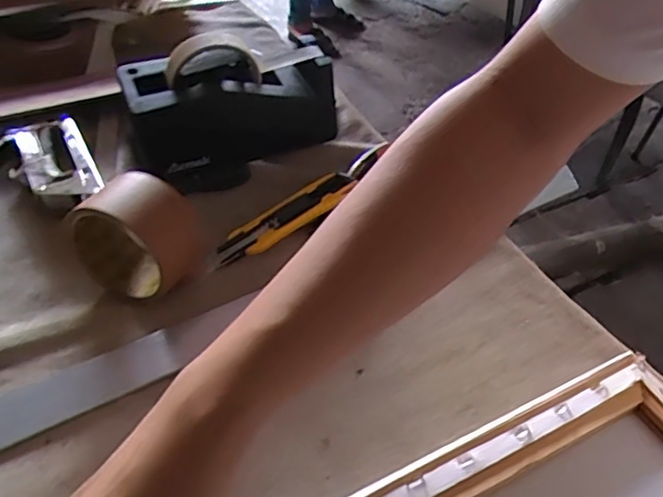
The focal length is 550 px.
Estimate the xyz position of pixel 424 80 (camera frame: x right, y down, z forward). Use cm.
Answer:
(45.7, -82.9, 272.0)

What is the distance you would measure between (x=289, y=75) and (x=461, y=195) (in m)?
0.307

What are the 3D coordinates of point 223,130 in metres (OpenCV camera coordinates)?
(-0.102, -0.112, 0.523)

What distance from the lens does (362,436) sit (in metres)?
0.367

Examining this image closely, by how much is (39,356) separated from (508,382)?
33.7 centimetres

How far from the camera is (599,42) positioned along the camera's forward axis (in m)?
0.249

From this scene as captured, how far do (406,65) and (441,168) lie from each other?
2543mm

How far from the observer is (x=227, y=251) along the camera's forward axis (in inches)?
19.06

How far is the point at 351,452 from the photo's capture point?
0.359 meters

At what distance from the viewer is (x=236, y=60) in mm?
501

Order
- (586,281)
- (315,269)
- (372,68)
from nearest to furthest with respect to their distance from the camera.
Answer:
(315,269), (586,281), (372,68)

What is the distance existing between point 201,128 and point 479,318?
30.1 centimetres

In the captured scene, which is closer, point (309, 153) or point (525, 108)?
point (525, 108)

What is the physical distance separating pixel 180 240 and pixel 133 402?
0.387 feet

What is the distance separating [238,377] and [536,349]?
289 mm

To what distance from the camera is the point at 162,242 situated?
398 mm

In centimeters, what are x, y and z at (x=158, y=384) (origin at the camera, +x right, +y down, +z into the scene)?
(-11.9, 9.3, 38.0)

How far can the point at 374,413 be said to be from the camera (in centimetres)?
38.1

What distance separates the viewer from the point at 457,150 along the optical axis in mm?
286

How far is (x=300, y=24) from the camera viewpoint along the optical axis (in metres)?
2.568

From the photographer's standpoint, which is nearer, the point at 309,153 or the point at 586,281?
the point at 309,153

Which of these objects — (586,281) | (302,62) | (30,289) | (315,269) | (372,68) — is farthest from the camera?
(372,68)

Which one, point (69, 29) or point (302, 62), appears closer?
point (302, 62)
